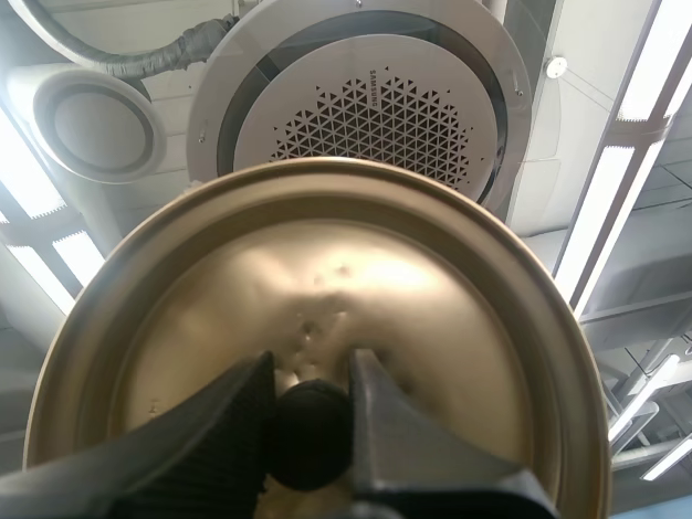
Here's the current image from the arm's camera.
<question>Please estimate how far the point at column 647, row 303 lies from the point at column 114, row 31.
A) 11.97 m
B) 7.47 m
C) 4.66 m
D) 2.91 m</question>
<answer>D</answer>
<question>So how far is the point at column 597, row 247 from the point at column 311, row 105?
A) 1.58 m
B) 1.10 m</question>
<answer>A</answer>
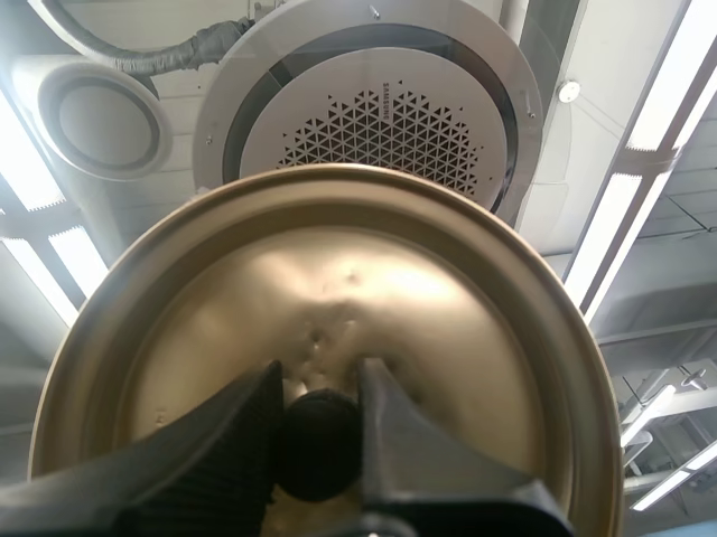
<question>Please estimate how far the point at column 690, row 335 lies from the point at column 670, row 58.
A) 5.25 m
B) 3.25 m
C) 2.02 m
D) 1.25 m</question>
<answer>C</answer>
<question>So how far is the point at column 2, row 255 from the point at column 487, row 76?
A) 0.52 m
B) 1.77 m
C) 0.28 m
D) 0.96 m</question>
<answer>B</answer>
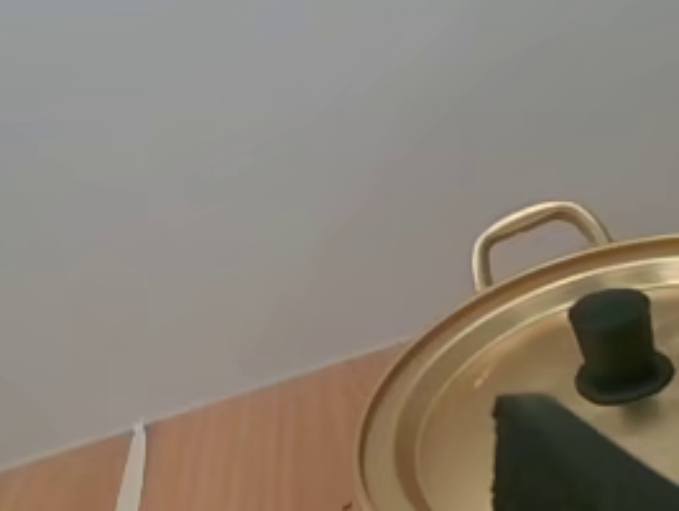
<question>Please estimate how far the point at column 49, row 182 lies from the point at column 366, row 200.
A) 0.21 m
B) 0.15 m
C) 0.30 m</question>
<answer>B</answer>
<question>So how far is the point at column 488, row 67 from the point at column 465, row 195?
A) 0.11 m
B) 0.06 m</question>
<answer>B</answer>
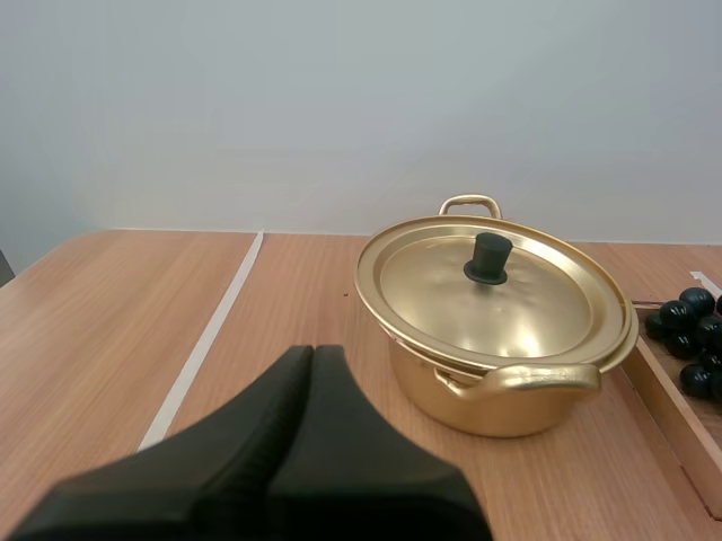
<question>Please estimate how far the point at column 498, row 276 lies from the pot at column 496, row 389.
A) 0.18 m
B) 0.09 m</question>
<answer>B</answer>
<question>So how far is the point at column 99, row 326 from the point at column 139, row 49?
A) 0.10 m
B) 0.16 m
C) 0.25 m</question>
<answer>C</answer>
